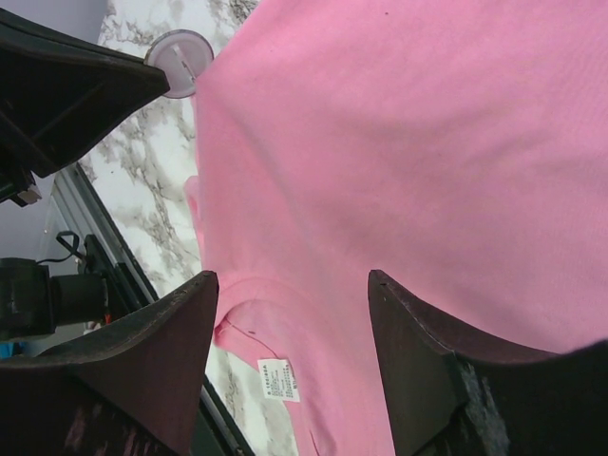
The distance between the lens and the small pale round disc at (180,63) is 8.6 inches.
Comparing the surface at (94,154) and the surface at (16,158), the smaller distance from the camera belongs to the surface at (16,158).
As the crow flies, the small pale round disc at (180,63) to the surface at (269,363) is 8.7 inches.
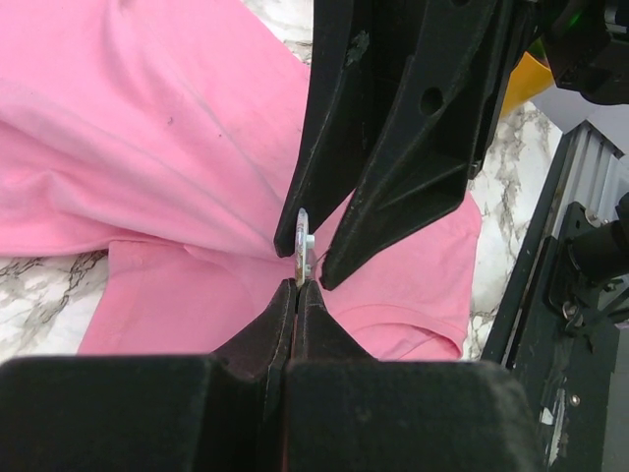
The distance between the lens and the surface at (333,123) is 6.2 inches.
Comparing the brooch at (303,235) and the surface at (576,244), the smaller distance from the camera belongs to the brooch at (303,235).
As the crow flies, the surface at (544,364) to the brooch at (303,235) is 14.8 inches.
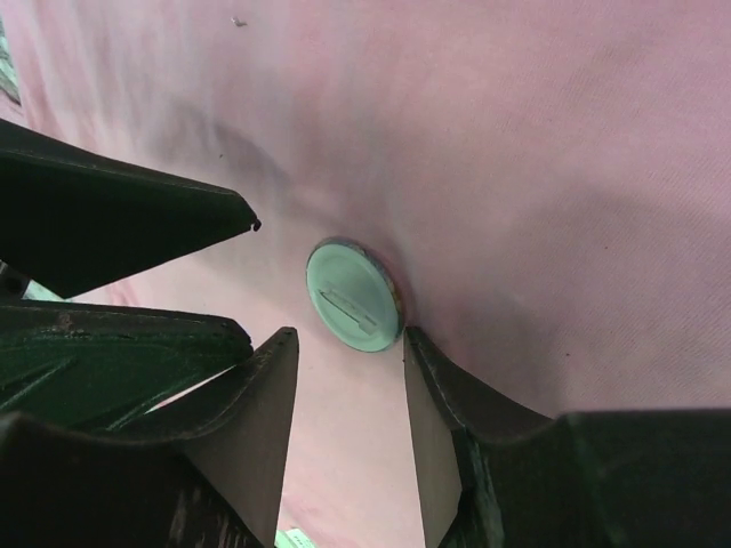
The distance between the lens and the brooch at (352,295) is 6.1 inches.
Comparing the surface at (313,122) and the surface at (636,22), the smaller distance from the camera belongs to the surface at (636,22).
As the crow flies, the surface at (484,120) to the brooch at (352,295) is 2.9 inches.
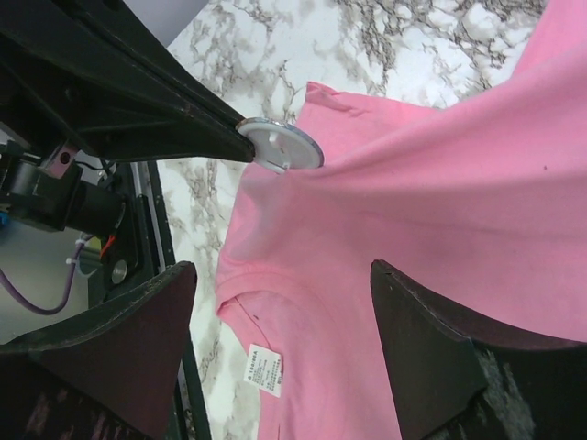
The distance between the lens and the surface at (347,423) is 9.5 inches.
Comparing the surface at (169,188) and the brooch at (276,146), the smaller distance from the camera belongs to the brooch at (276,146).
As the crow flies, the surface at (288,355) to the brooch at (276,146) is 7.2 inches.
